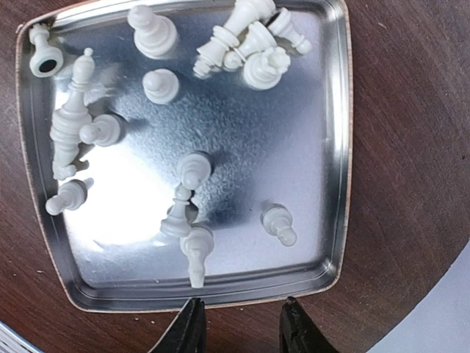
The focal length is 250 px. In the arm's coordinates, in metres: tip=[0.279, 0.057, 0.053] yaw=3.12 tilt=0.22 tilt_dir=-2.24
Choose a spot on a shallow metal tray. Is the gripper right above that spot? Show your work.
Shallow metal tray: pixel (277, 143)
Going straight down, the gripper lands at: (231, 254)
Offset right in the picture ≈ 0.025 m
Offset up in the picture ≈ 0.061 m
Picture right, in the arm's axes = (cos(yaw), sin(yaw)) = (cos(3.12), sin(3.12)) = (-1.000, 0.022)
Picture up, in the arm's axes = (-sin(yaw), cos(yaw)) = (-0.022, -1.000)
Move = offset right × picture right + offset up × picture up = 0.025 × (-1.000, 0.022) + 0.061 × (-0.022, -1.000) = (-0.026, -0.060) m
Target = tip + move = (0.279, 0.057) + (-0.026, -0.060) = (0.253, -0.003) m
Distance to move = √((-0.026)² + (-0.060)²) = 0.065 m
Lined up (within 0.02 m)? 0.065 ≥ 0.02, so no
